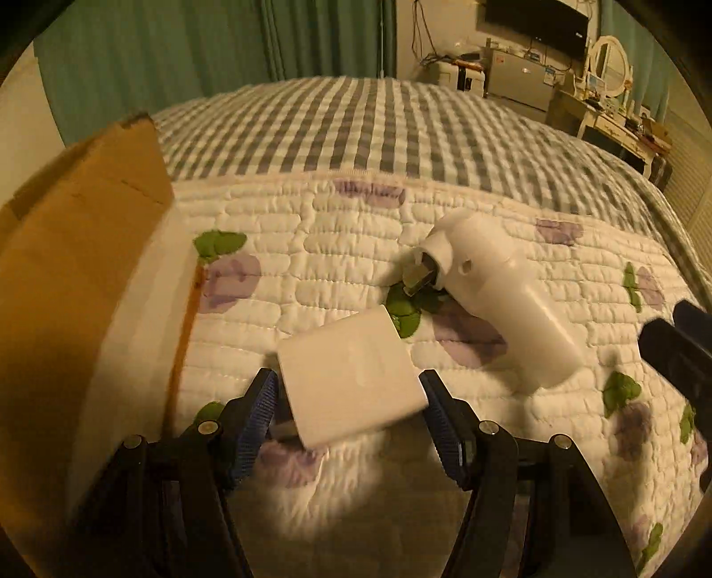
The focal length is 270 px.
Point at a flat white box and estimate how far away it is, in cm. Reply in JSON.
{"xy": [352, 378], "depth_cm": 10.0}
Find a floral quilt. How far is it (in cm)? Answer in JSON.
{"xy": [338, 231], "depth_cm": 15.0}
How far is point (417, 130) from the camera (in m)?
0.189
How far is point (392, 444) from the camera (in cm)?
10.3
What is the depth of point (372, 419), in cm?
9.2
